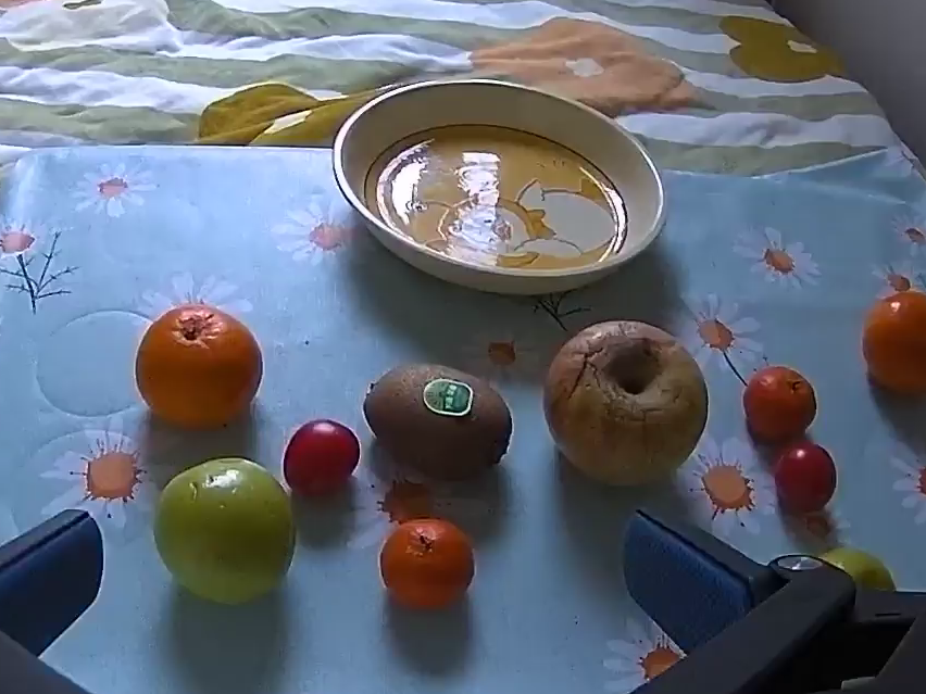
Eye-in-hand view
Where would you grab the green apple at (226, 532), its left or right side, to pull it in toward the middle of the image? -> right
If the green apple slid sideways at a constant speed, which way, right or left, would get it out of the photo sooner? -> left
